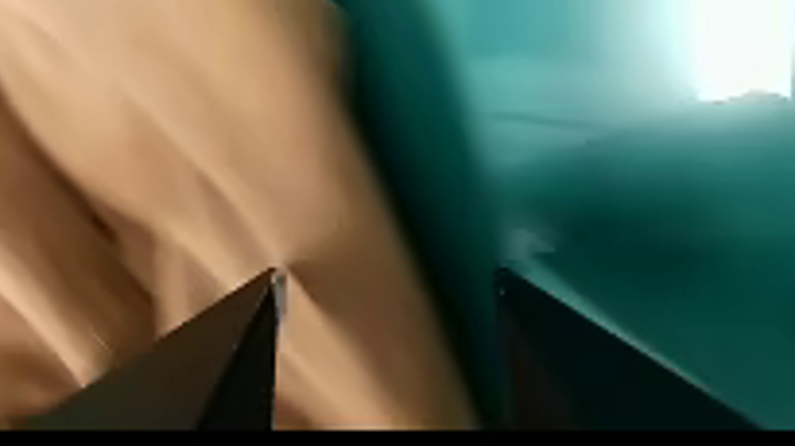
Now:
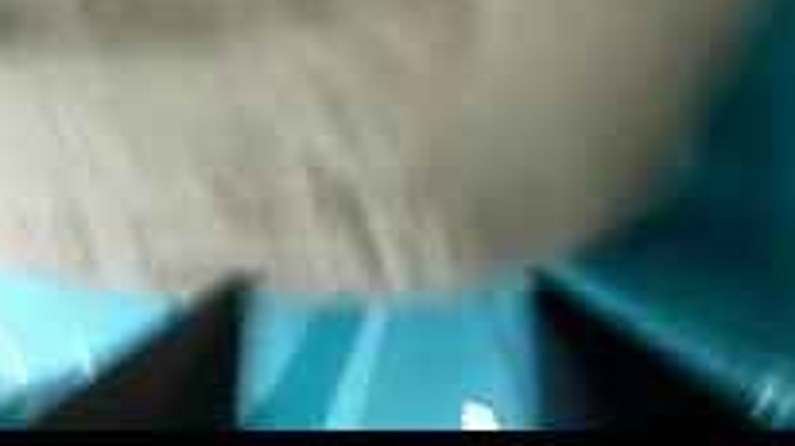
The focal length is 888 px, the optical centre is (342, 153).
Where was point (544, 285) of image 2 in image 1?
on the gripper
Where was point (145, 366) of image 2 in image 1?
on the gripper
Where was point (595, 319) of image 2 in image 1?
on the gripper
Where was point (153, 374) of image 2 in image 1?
on the gripper
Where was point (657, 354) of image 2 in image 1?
on the gripper
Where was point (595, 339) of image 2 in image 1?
on the gripper
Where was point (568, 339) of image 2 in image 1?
on the gripper
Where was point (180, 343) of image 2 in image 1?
on the gripper
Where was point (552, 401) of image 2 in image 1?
on the gripper
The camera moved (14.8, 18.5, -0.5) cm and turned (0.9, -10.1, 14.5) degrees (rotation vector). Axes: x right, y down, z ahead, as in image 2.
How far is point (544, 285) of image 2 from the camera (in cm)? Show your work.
Match in image 1: it moves with the camera, so can't triangulate
Estimated depth ≈ 16.0 cm
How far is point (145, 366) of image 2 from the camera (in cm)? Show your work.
Match in image 1: it moves with the camera, so can't triangulate
Estimated depth ≈ 12.2 cm
